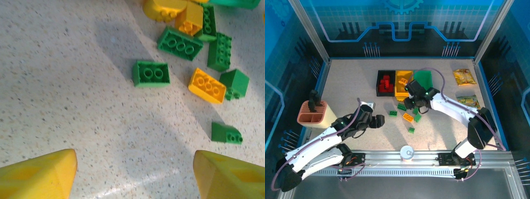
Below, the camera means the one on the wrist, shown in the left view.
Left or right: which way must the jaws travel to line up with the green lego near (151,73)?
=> right
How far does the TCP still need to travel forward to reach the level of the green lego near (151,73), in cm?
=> 14.8 centimetres
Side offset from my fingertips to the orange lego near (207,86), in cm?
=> right by 11.6 centimetres
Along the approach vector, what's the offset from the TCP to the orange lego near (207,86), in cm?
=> 17.5 centimetres
